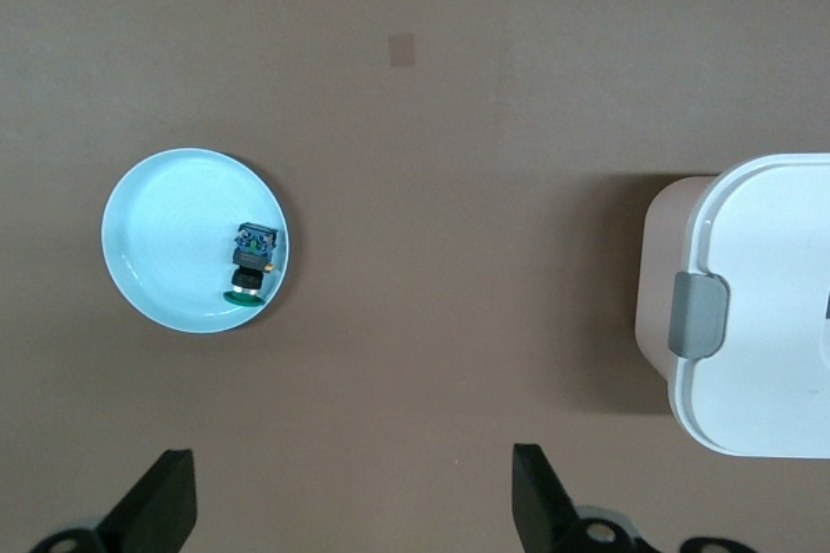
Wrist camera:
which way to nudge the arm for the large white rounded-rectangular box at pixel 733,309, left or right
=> right
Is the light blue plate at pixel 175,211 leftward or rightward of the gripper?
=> left
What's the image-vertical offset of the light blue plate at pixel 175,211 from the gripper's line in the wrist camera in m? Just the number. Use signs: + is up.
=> 0.071
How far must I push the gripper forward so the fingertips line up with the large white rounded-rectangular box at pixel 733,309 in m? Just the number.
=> 0.227
